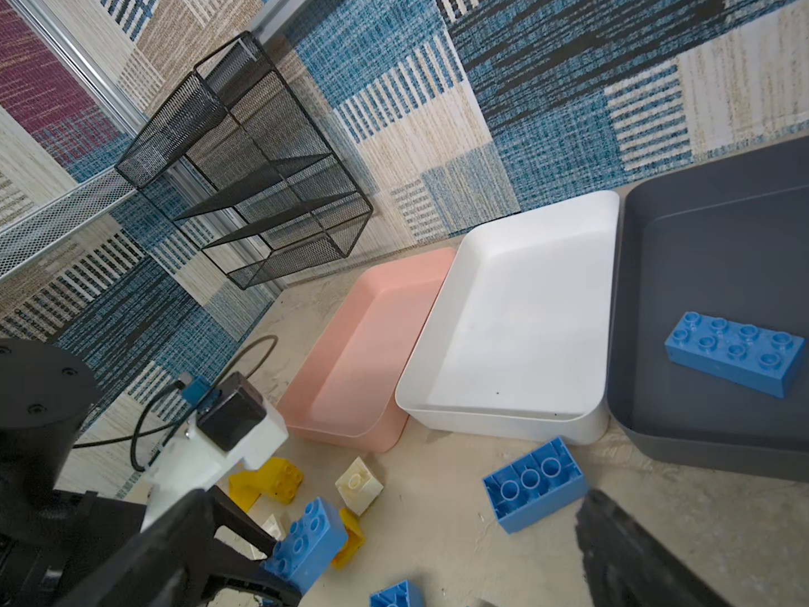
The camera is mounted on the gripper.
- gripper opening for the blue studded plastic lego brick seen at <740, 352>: 0.035m.
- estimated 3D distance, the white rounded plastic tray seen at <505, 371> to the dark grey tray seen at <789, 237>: 0.242m.
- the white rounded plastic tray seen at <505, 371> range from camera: 0.364m.
